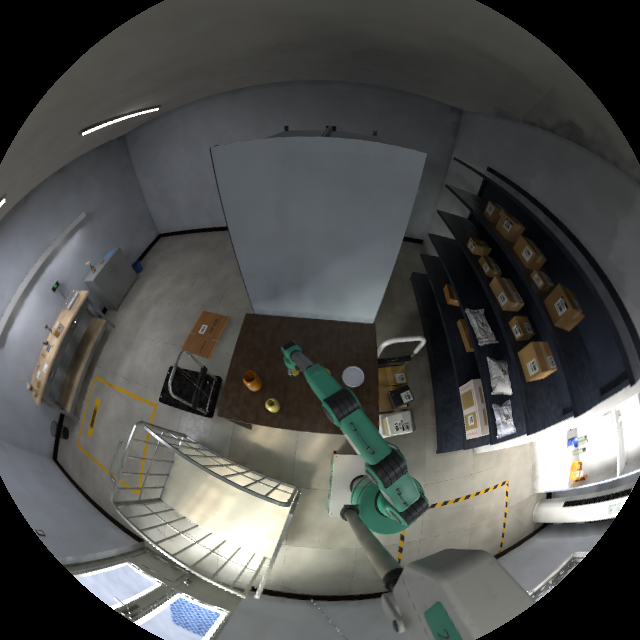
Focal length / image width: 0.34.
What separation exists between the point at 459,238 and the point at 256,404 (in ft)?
7.585

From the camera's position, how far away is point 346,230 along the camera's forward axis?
1.042m

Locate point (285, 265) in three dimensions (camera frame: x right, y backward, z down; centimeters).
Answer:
(-21.2, -127.6, -33.4)

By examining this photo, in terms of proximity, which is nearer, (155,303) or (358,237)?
(358,237)

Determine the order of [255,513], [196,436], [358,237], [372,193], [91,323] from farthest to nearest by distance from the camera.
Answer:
[91,323], [196,436], [255,513], [358,237], [372,193]

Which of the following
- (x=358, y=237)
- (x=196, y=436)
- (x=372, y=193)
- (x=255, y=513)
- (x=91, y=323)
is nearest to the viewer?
(x=372, y=193)

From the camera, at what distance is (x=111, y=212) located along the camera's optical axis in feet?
7.326

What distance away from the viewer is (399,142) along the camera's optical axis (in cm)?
224.6

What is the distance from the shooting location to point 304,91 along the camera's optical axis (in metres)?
1.726

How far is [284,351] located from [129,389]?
8.225ft

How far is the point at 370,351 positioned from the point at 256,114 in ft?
11.543

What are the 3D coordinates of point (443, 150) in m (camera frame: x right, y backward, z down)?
(1.895, -2.169, -2.601)

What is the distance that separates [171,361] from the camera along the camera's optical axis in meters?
2.177

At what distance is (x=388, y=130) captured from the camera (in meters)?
2.121

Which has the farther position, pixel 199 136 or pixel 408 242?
pixel 408 242

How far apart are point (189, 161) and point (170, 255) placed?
186.1cm

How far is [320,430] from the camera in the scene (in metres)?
1.205

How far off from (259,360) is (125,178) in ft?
15.038

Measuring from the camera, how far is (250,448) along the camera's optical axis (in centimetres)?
171.4

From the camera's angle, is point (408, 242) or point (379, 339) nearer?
point (379, 339)

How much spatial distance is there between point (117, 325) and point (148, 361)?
1.230 metres

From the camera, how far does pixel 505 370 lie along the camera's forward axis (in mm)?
1204

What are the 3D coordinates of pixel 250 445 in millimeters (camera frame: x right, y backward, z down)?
(-663, -1732, 1197)
